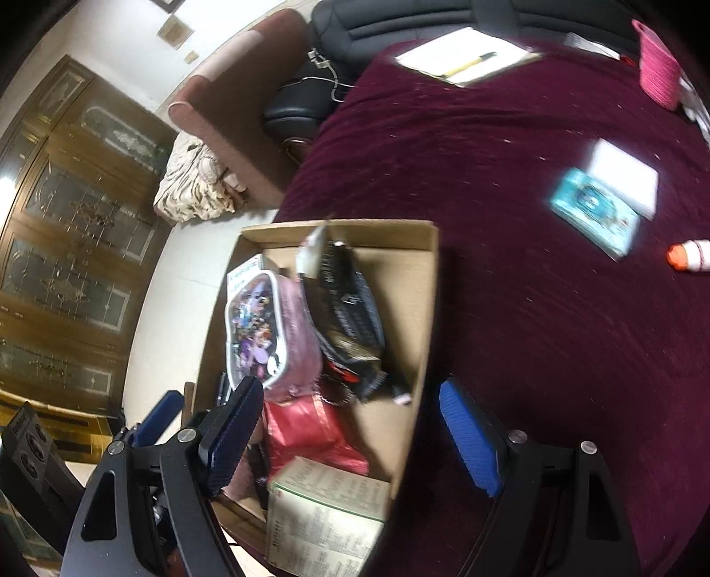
**Please tell me the depth of pixel 174,353 as seen from the camera. Answer in inches. Answer in JSON.**
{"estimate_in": 68.5}

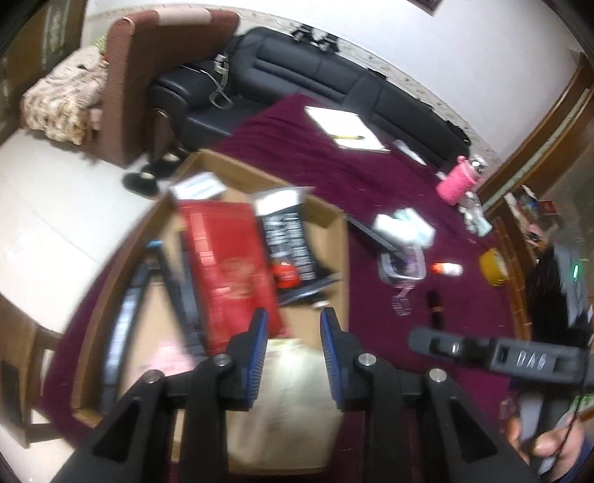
**Please tell me the depth of pixel 289,72 as seen from the camera. Answer in inches. Answer in JSON.**
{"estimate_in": 46.9}

